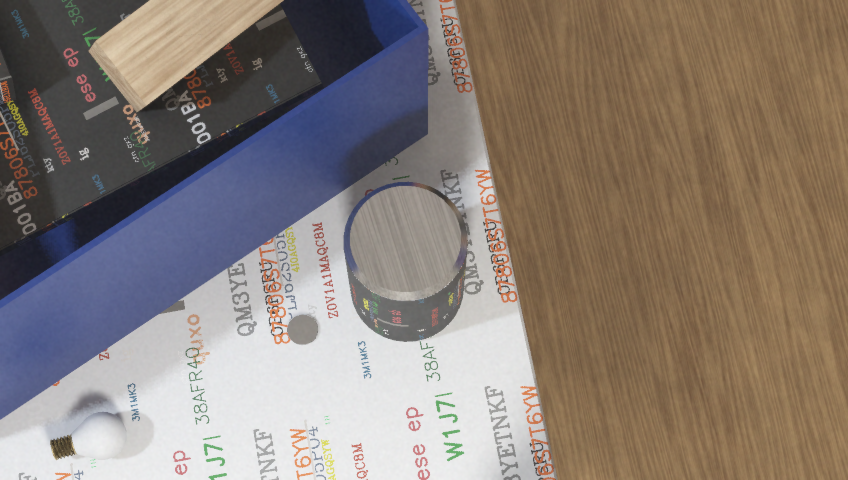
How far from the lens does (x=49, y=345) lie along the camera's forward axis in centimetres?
99.5

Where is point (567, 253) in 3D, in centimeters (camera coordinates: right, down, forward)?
(16.4, 1.5, 188.3)

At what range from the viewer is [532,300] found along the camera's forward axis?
73.49 inches

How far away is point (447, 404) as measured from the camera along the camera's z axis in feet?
3.463

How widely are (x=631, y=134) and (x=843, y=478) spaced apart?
45.8 cm

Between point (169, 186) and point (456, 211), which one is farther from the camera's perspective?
point (169, 186)

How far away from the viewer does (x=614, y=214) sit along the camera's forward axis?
1.897m

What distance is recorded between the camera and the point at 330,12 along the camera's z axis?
1129 millimetres

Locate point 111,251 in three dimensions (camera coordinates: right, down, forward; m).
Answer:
(-0.177, 0.007, 0.931)

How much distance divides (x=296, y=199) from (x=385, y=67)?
135 millimetres

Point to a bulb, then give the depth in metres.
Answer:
[93,438], 1.019 metres

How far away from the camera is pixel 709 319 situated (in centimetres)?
186.0

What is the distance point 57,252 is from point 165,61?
0.194 metres

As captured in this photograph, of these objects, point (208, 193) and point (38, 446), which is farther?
point (38, 446)

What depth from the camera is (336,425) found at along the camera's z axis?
105.2 centimetres

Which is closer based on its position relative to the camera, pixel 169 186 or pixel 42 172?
pixel 42 172

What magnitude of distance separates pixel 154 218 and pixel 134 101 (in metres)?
0.087

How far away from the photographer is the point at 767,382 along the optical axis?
1838 mm
